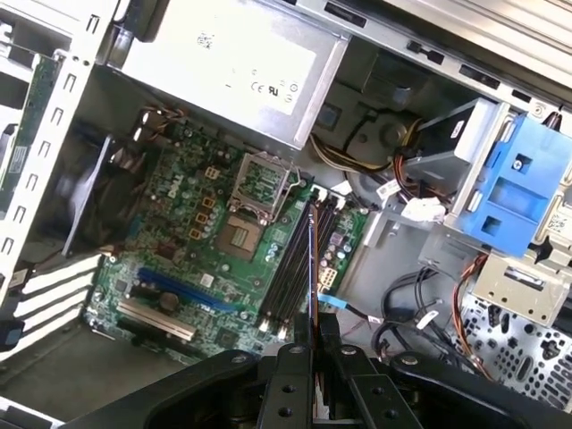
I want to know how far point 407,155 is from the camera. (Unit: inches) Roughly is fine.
12
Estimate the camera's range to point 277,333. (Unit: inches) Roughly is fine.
15
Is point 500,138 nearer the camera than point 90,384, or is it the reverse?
point 500,138
